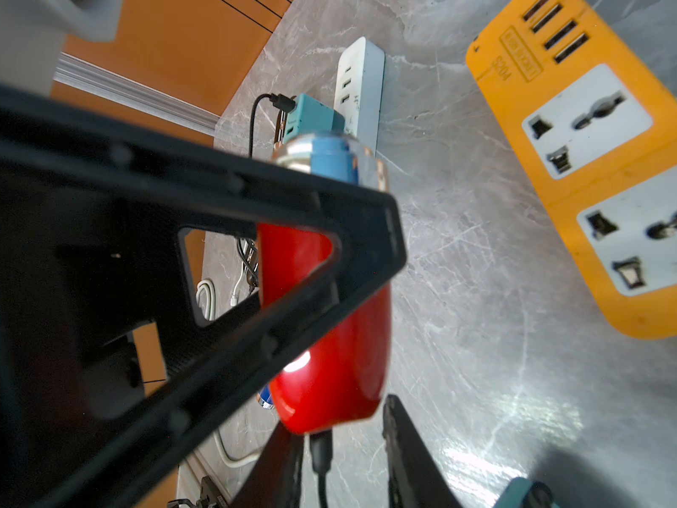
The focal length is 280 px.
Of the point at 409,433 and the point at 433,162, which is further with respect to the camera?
the point at 433,162

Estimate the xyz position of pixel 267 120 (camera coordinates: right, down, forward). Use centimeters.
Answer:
(-12.0, -20.9, 47.7)

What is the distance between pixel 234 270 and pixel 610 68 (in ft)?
1.69

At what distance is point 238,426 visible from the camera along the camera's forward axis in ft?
1.42

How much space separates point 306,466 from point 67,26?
13.11 inches

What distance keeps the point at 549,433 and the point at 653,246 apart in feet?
0.31

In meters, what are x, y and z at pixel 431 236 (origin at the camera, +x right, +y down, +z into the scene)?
(0.067, -0.012, 0.203)

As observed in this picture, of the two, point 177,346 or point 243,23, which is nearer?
point 177,346

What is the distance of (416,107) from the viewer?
0.23 meters

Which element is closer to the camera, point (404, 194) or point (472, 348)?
point (472, 348)

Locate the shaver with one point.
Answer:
(334,343)

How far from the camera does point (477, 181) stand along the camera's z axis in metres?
0.18

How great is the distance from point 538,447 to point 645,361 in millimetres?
62

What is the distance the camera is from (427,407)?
192 millimetres

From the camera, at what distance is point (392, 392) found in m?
0.22

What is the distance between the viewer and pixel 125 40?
57.3 cm

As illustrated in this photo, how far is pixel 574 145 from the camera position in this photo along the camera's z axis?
117 mm

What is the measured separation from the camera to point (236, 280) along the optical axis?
0.50m
